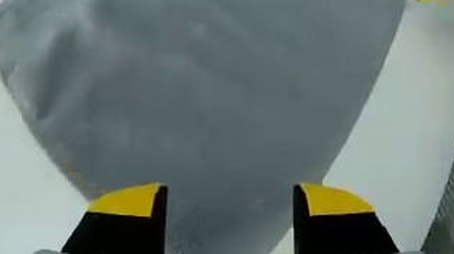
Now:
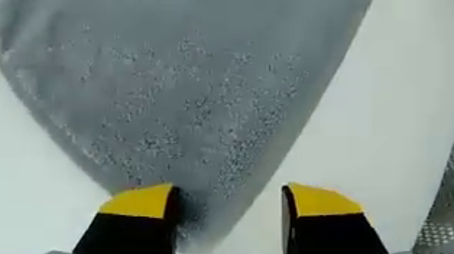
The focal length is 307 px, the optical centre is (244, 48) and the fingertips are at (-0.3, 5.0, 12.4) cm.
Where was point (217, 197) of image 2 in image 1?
out of view
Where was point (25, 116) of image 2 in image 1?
[59, 179]
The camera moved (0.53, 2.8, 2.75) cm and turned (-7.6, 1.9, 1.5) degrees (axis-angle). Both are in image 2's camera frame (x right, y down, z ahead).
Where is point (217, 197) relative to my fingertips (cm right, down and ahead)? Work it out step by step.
Same point in image 1: out of view, so can't triangulate
Depth: about 12.4 cm
Right of the camera: about -1.2 cm
Down from the camera: about 6.6 cm
From the fingertips = (right, down, depth) - fingertips = (-1.2, 6.6, 12.4) - (-0.3, 5.0, 12.4) = (-0.9, 1.6, 0.0) cm
Would closing now pinch that exact spot? maybe
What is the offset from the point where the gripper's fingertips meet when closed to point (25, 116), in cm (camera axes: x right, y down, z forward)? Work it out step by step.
Same point in image 1: (59, 179)
Lens distortion: too large to triangulate
Depth: about 13.9 cm
Right of the camera: about -12.5 cm
Down from the camera: about 3.9 cm
From the fingertips = (right, down, depth) - fingertips = (-12.5, 3.9, 13.9) - (-0.3, 5.0, 12.4) = (-12.2, -1.1, 1.5) cm
Would closing now pinch that exact spot? no
